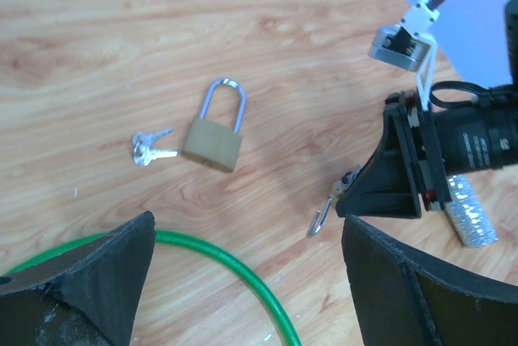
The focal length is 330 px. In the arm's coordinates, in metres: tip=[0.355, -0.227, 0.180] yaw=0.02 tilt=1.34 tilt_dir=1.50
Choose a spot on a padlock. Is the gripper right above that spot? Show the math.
Padlock: at (213, 141)
Where the gripper would land: (183, 276)
Offset right in the image ≈ 0.016 m
Offset up in the image ≈ 0.135 m
Image right, in the arm's axes = (cos(yaw), sin(yaw)) = (cos(0.02), sin(0.02)) = (1.000, 0.020)
Image up, in the arm's axes = (-sin(yaw), cos(yaw)) = (-0.020, 1.000)
Move = offset right × image right + offset up × image up = 0.016 × (1.000, 0.020) + 0.135 × (-0.020, 1.000) = (0.013, 0.135) m
New position = tip + move = (0.355, -0.227) + (0.013, 0.135) = (0.368, -0.092) m
Length of the move = √(0.013² + 0.135²) = 0.136 m
Lined up (within 0.02 m)? 0.136 ≥ 0.02, so no
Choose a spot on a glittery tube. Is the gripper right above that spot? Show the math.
Glittery tube: at (469, 220)
Where the gripper would land: (183, 276)
Offset right in the image ≈ 0.367 m
Offset up in the image ≈ 0.090 m
Image right, in the arm's axes = (cos(yaw), sin(yaw)) = (cos(0.02), sin(0.02)) = (1.000, 0.020)
Image up, in the arm's axes = (-sin(yaw), cos(yaw)) = (-0.020, 1.000)
Move = offset right × image right + offset up × image up = 0.367 × (1.000, 0.020) + 0.090 × (-0.020, 1.000) = (0.365, 0.097) m
New position = tip + move = (0.355, -0.227) + (0.365, 0.097) = (0.720, -0.130) m
Length of the move = √(0.365² + 0.097²) = 0.378 m
Lined up (within 0.02 m)? 0.378 ≥ 0.02, so no
